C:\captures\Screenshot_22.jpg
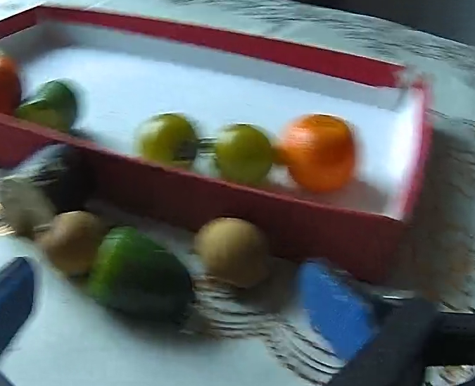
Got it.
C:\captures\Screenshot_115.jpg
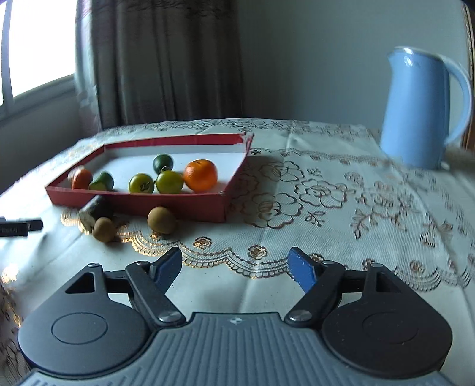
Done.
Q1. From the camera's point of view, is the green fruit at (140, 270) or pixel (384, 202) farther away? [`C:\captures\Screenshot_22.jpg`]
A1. Pixel (384, 202).

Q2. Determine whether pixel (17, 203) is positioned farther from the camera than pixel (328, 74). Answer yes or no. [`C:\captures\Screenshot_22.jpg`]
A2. No.

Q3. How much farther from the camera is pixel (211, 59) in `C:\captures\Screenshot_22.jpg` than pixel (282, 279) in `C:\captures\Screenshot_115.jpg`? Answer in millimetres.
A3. 228 mm.

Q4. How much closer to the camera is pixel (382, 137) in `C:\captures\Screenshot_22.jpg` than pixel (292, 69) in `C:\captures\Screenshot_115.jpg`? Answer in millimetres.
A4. 646 mm.

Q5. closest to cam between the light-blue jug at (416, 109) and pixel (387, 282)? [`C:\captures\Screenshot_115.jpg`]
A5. Pixel (387, 282).

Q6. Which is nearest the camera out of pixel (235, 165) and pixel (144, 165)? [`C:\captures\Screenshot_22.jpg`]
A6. Pixel (144, 165).

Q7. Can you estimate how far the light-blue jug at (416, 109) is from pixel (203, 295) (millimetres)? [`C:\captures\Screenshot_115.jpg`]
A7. 444 mm.

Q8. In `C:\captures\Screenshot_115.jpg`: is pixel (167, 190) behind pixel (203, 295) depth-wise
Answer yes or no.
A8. Yes.

